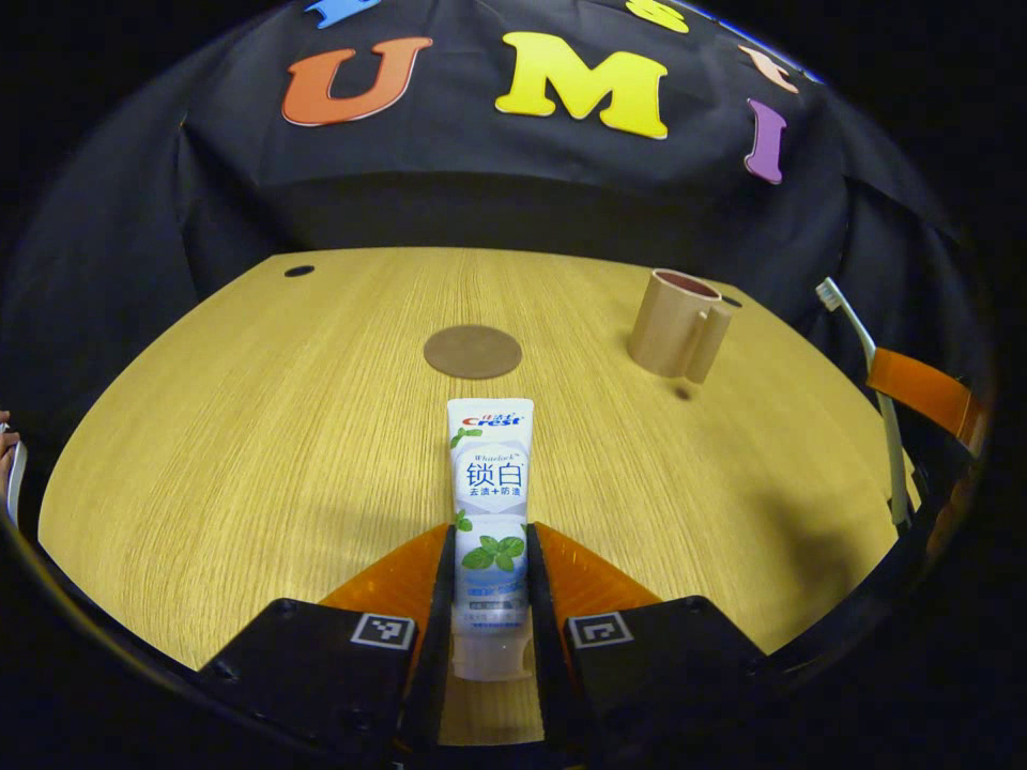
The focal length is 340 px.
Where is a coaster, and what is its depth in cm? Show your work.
Location: (468, 351)
Edge pixels: (424, 352), (521, 352)
Size in the image = 521 - 424 = 97 px
Real size ≈ 9.1 cm
Distance = focal length * real size / size in the image = 340 * 9.1 / 97 = 31.9 cm
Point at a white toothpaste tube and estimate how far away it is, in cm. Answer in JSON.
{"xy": [491, 420], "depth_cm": 15.0}
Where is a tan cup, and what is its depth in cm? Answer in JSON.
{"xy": [681, 317], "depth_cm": 26.3}
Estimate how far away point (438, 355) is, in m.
0.309
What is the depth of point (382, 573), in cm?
10.3
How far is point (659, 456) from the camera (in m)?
0.224
